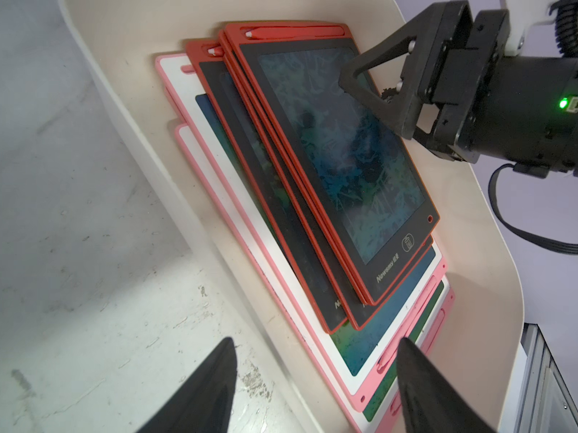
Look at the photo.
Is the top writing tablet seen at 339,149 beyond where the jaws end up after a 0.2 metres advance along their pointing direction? nope
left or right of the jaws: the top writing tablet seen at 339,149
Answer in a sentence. To grasp the top writing tablet seen at 339,149, the jaws have to slide right.
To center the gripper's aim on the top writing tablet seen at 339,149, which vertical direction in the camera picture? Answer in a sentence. From the wrist cam's viewpoint, getting the tool on the top writing tablet seen at 339,149 means going up.
